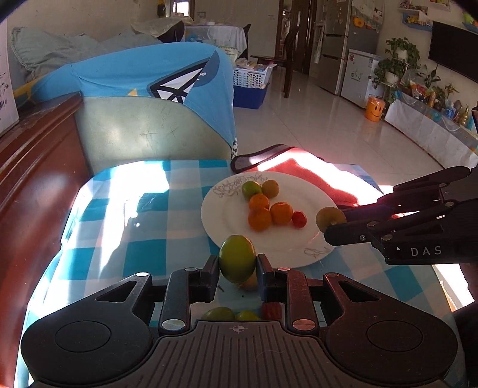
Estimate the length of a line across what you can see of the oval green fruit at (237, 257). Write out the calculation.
True span ~ 3.2 cm
Edges: (237, 235), (237, 283)
Span in the image = 283 - 235 = 48 px
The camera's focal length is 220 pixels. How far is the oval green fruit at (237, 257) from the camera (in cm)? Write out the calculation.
Depth = focal length * true span / span in the image = 220 * 3.2 / 48 = 14.7 cm
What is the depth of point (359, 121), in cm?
191.6
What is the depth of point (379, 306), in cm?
6.1
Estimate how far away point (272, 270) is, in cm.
10.9
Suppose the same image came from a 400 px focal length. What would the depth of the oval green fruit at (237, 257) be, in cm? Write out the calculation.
Depth = focal length * true span / span in the image = 400 * 3.2 / 48 = 26.7 cm
